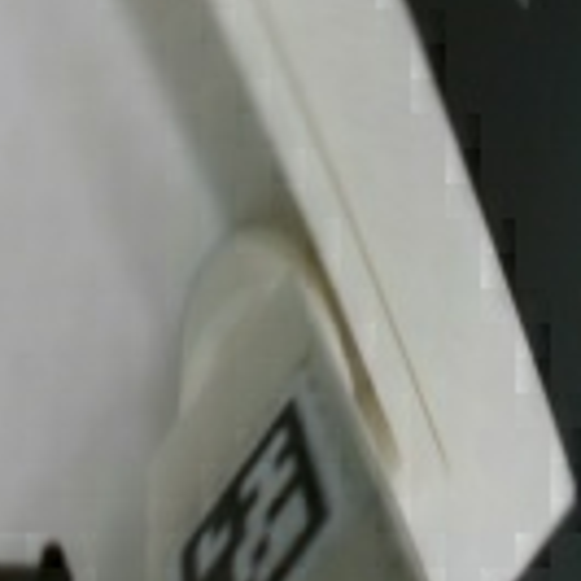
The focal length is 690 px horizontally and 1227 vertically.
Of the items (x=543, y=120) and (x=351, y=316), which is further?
(x=543, y=120)

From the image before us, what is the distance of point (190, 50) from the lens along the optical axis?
14.1cm

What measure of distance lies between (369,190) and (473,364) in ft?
0.095

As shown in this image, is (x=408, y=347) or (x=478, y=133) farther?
(x=478, y=133)

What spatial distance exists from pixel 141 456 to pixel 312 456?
78 millimetres

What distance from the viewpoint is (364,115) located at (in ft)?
0.400

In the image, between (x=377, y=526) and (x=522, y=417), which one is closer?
(x=377, y=526)

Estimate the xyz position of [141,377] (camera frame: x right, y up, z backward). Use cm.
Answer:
(-3.2, -1.1, -15.1)

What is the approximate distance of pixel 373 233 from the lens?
12.6 cm

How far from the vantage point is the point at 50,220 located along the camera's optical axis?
0.144 meters

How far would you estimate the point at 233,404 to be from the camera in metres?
0.103

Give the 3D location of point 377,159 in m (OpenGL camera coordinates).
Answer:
(0.016, 0.013, -0.124)

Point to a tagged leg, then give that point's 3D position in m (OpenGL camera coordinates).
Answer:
(255, 535), at (-0.004, -0.017, -0.084)

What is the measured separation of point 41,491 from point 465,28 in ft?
0.356

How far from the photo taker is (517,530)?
0.455ft

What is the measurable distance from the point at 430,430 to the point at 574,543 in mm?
65

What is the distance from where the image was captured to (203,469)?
0.100 metres

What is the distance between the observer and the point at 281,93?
12.3 centimetres
